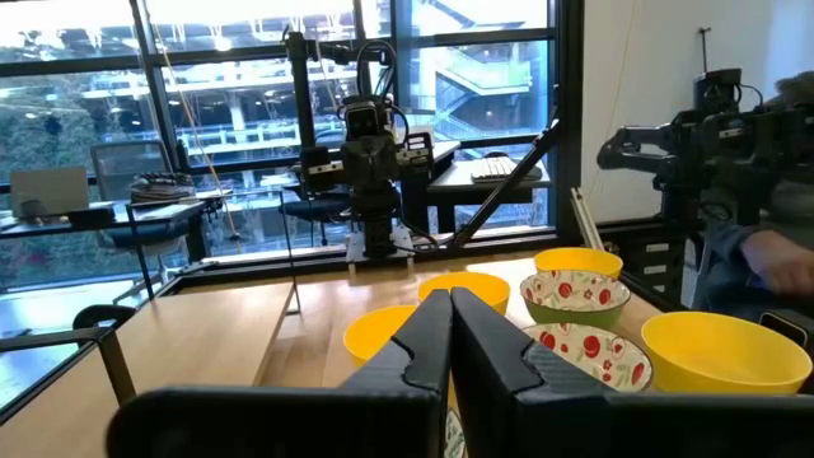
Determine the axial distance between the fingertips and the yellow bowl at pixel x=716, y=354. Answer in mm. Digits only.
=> 229
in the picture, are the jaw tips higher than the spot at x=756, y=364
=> yes
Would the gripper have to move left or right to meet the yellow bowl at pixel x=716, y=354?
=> right
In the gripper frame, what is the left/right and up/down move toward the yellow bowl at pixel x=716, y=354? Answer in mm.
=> right: 280, down: 185
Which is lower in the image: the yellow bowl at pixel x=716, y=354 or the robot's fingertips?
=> the yellow bowl at pixel x=716, y=354
